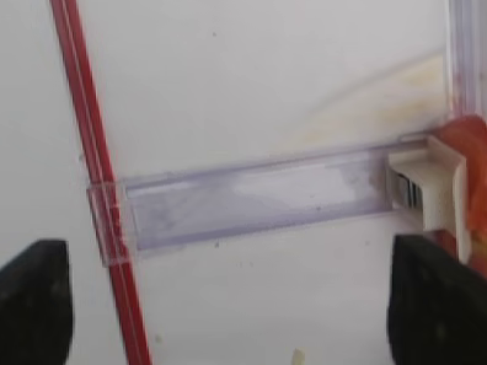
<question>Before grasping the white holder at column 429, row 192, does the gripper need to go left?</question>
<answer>No.</answer>
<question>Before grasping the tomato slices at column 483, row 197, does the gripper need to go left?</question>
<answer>No.</answer>
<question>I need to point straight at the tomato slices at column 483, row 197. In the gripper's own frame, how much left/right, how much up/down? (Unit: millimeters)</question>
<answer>Right 93 millimetres, then down 30 millimetres.</answer>
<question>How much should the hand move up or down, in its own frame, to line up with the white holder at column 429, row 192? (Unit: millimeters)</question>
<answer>Down 33 millimetres.</answer>
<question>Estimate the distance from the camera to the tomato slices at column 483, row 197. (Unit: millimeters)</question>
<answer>About 221 millimetres.</answer>
